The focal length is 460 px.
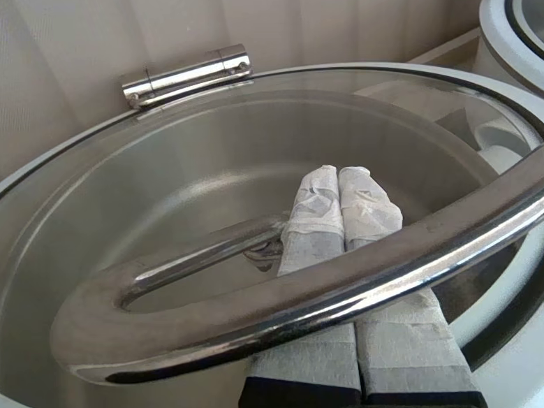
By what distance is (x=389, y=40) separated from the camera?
0.542m

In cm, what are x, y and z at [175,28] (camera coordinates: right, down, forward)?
(-8.6, -15.8, 41.4)

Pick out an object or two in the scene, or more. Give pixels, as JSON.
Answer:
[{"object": "steel loop handle", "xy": [341, 288]}]

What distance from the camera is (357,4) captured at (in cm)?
49.0

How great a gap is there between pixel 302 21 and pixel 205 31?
0.107 meters

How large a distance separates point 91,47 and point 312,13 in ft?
0.722

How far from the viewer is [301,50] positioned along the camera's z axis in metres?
0.489

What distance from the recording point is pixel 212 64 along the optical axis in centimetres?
41.6

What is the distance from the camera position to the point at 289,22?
18.20 inches

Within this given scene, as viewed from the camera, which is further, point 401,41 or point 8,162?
point 401,41

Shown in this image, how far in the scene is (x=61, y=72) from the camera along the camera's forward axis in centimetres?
39.1

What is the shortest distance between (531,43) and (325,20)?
0.206 metres

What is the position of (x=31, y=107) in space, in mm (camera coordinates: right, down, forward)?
(-203, -81, 395)

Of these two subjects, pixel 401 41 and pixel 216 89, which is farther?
pixel 401 41

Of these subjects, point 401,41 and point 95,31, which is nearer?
point 95,31

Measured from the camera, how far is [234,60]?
416mm

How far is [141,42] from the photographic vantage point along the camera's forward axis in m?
0.408

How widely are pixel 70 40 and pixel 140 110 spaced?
0.252 feet
